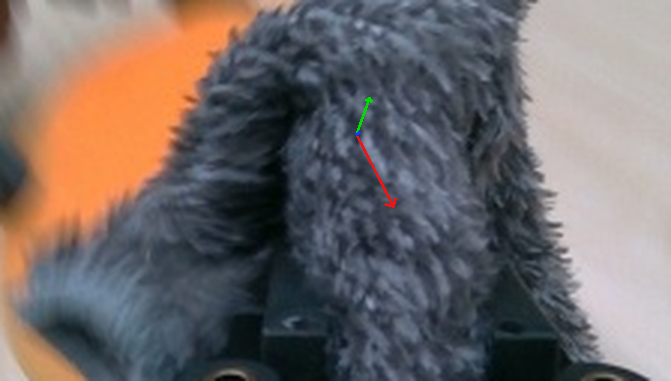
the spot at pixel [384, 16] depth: 8.3 cm.
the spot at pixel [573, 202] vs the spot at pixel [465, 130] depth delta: 14.4 cm.
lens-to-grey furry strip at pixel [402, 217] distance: 7.5 cm.
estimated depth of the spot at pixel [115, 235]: 10.0 cm.
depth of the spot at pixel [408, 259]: 7.4 cm.
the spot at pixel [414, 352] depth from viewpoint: 7.0 cm.
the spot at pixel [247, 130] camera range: 8.8 cm.
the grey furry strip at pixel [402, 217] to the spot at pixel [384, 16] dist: 2.6 cm.
